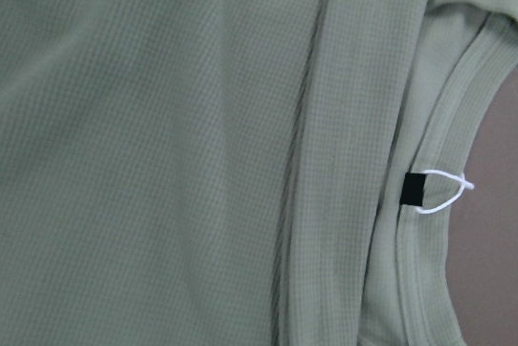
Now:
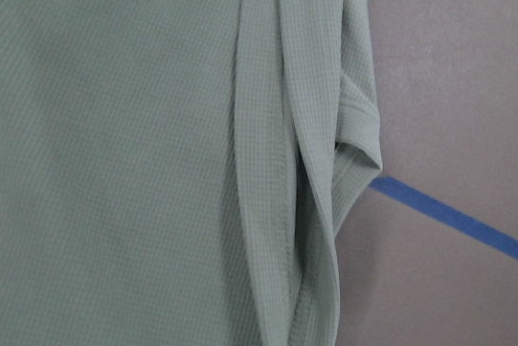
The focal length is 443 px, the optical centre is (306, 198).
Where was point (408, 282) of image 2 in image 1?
out of view
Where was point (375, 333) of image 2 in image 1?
out of view
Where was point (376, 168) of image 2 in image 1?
out of view
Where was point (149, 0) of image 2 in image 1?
out of view
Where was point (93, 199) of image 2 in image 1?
[254, 65]
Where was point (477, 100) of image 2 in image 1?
out of view
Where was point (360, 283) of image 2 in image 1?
[509, 164]
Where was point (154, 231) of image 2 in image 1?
[314, 100]
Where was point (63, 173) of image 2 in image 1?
[226, 36]
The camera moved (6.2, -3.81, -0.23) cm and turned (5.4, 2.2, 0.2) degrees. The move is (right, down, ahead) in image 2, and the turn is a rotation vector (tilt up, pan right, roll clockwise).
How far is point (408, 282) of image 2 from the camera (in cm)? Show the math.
Match in image 1: out of view, so can't triangulate
Estimated depth ~ 22.5 cm
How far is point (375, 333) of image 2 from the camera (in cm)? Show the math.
Match in image 1: out of view, so can't triangulate
Estimated depth ~ 21.8 cm
